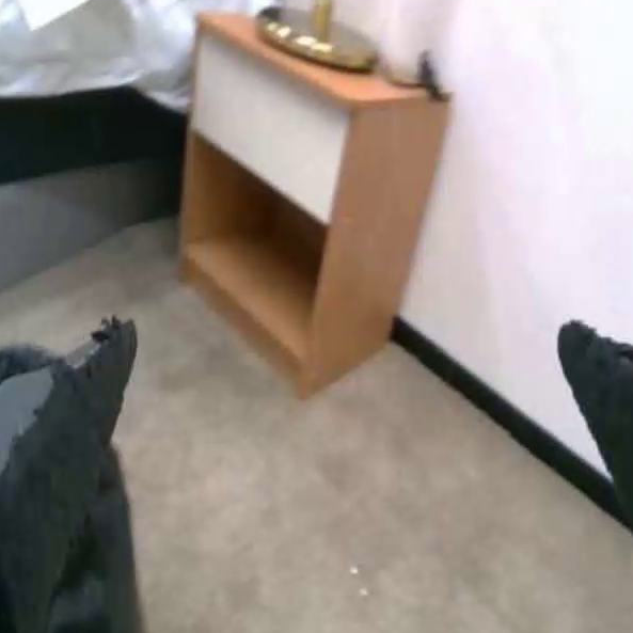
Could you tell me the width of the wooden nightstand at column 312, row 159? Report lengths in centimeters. The breadth of the wooden nightstand at column 312, row 159 is about 49.0 centimeters.
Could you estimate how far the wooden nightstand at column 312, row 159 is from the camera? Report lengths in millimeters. The distance between the lens and the wooden nightstand at column 312, row 159 is 863 millimeters.
